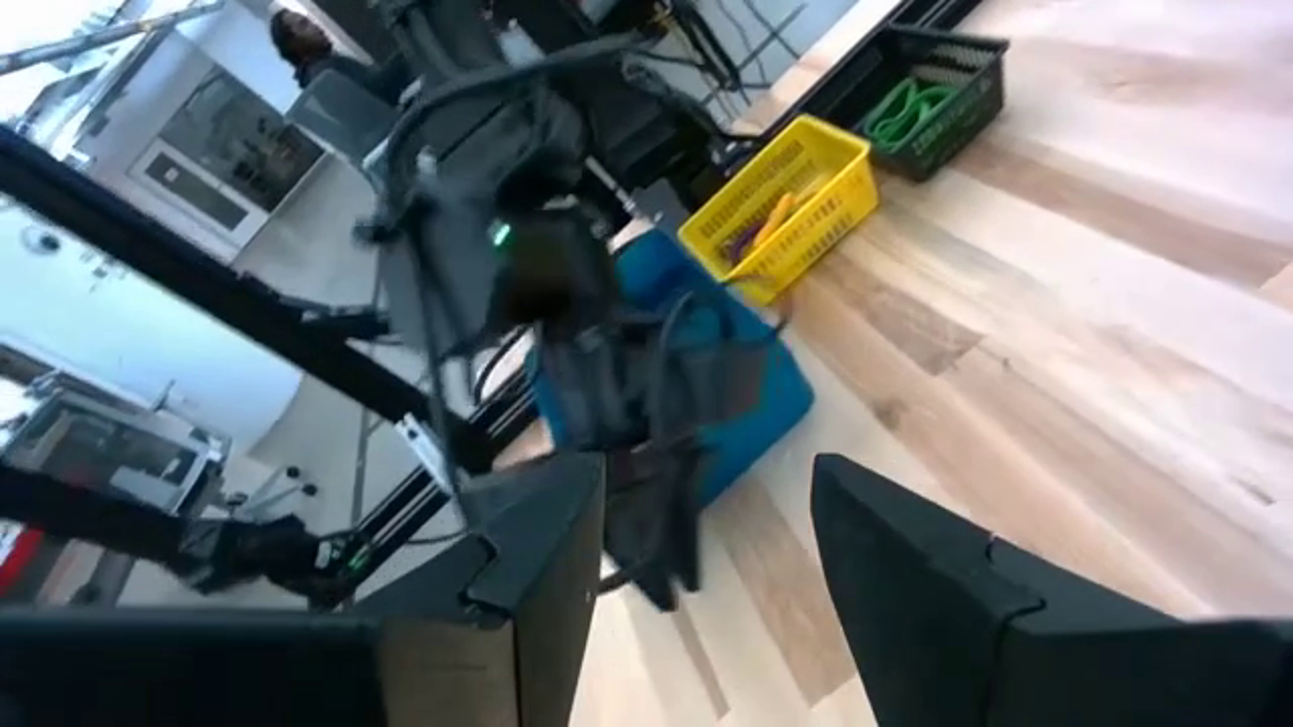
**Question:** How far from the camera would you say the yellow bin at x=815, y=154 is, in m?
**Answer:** Estimated at 0.595m.

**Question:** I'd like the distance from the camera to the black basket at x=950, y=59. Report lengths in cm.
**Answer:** I'd estimate 53.0cm.

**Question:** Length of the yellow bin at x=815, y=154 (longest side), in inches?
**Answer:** Around 6.9in long.

